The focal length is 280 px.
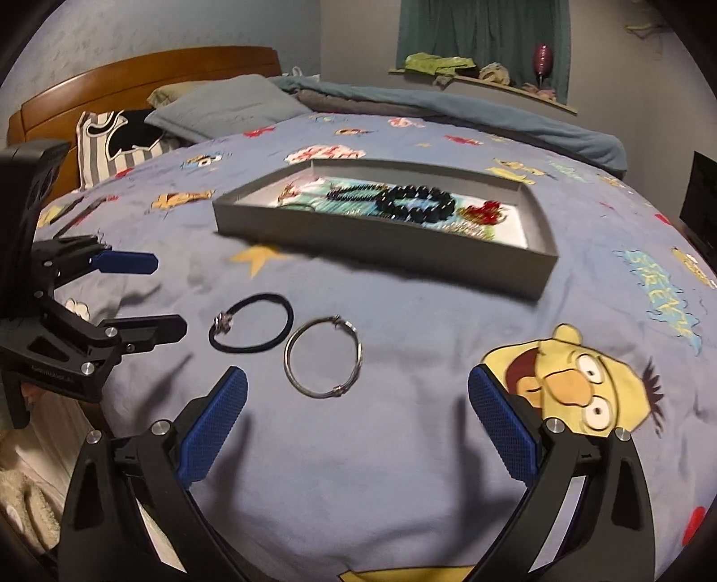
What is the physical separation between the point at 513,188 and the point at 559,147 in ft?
3.228

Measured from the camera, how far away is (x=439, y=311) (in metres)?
0.159

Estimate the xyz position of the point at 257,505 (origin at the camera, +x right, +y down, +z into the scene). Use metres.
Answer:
(-0.043, 0.095, 0.090)

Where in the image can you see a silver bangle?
(324,356)

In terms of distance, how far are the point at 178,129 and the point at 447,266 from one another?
3.327 feet

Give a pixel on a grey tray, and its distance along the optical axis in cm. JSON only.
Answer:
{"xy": [386, 235], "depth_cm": 17.7}

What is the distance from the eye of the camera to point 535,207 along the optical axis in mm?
212

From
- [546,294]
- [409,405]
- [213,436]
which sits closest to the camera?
[213,436]

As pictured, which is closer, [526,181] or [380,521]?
[380,521]

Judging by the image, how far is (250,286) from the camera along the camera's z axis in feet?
0.638

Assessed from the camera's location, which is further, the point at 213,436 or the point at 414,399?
the point at 414,399

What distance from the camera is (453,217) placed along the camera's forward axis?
0.849 feet

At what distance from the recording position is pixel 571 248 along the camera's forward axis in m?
0.214

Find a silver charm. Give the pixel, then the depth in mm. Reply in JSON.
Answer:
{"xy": [222, 322], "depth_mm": 172}

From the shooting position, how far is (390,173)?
0.331m

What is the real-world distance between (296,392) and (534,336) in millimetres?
142

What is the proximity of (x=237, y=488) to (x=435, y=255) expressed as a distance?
173 millimetres

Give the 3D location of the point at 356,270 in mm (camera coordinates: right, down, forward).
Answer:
(1, -16, 192)

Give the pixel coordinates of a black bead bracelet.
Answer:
[415,204]

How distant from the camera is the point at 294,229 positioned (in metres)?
0.207

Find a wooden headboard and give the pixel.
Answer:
(144, 76)

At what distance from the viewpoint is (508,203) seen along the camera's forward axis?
0.283m
